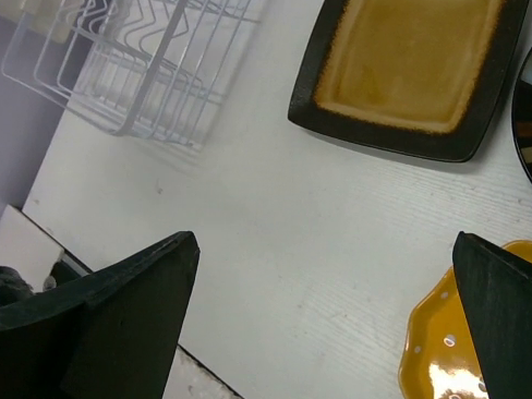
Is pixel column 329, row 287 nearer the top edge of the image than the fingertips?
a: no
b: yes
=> a
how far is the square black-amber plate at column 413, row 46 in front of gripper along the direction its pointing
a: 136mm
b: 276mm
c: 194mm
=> b
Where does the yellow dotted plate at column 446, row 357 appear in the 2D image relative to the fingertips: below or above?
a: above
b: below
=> b
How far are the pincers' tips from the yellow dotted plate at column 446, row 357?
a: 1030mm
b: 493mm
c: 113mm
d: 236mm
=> d
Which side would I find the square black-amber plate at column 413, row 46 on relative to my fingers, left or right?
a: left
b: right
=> b
